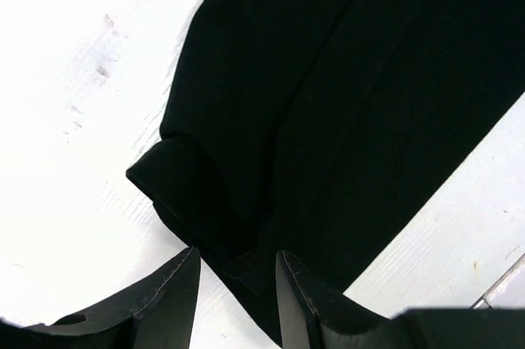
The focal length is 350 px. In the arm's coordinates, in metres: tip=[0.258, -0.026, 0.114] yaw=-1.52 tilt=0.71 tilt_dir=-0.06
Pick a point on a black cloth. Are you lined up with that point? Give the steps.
Black cloth: pixel (320, 117)
Going straight down, the gripper lands at: (230, 220)
Offset right in the image ≈ 0.060 m
Offset up in the image ≈ 0.068 m
Image right, in the arm's axes = (cos(yaw), sin(yaw)) = (cos(-1.52), sin(-1.52)) = (0.051, -0.999)
Image up, in the arm's axes = (-sin(yaw), cos(yaw)) = (0.999, 0.051)
Move = offset right × image right + offset up × image up = 0.060 × (0.051, -0.999) + 0.068 × (0.999, 0.051) = (0.071, -0.056) m
Goal = tip + move = (0.258, -0.026) + (0.071, -0.056) = (0.329, -0.082) m
Distance to move = √(0.071² + (-0.056)²) = 0.090 m
Lined up (within 0.02 m)? 0.090 ≥ 0.02, so no
